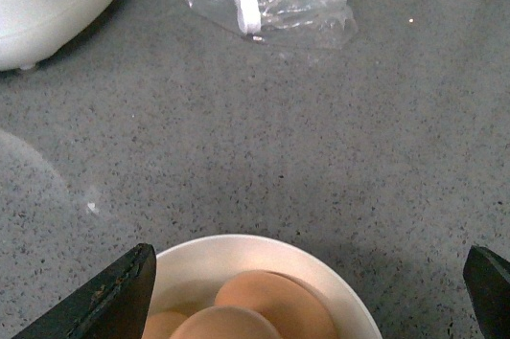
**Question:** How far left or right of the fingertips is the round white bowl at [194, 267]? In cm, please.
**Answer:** 4.3 cm left

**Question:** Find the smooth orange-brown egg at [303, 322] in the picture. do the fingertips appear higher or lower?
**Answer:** higher

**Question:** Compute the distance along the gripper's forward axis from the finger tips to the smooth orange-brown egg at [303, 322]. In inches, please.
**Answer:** 1.0 in

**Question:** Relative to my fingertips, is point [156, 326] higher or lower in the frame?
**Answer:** lower

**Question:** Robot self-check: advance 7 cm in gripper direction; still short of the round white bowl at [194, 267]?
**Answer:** no

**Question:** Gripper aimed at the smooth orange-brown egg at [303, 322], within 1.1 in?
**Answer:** no

